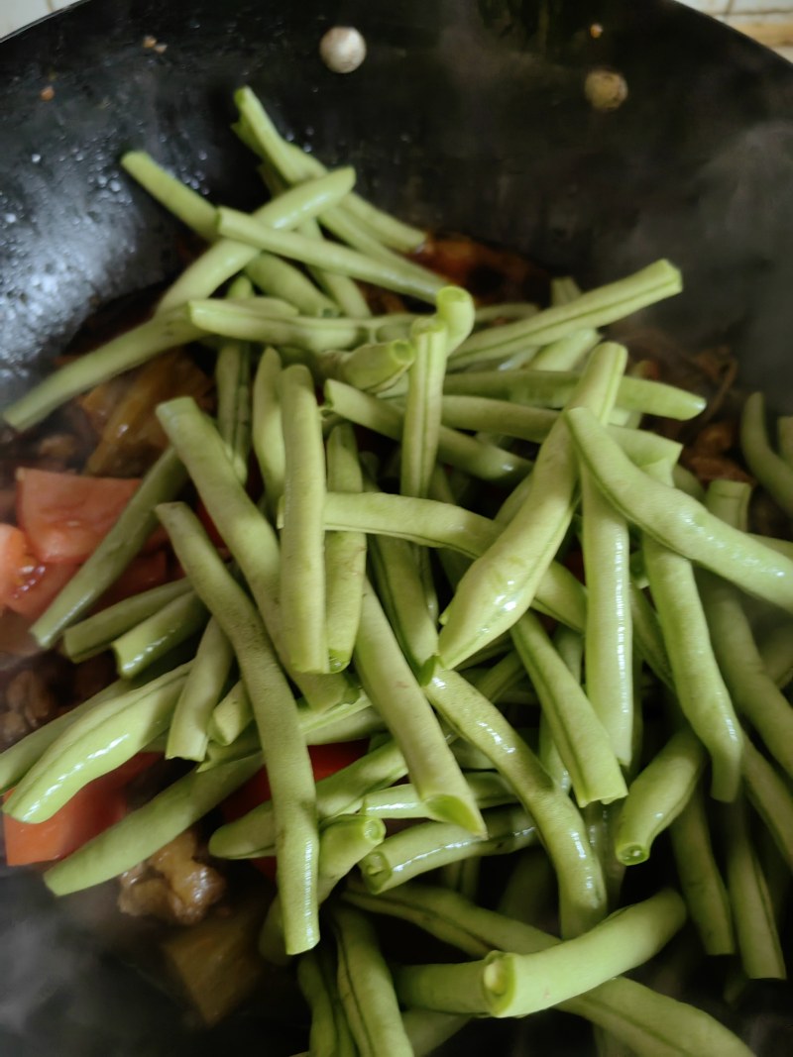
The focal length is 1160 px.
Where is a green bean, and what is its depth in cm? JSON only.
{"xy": [269, 722], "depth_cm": 24.7}
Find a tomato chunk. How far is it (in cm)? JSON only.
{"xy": [67, 511], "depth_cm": 31.6}
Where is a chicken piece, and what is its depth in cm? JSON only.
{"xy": [172, 884], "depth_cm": 27.5}
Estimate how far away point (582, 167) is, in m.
0.36
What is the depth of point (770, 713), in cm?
25.3
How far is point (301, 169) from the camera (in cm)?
35.8
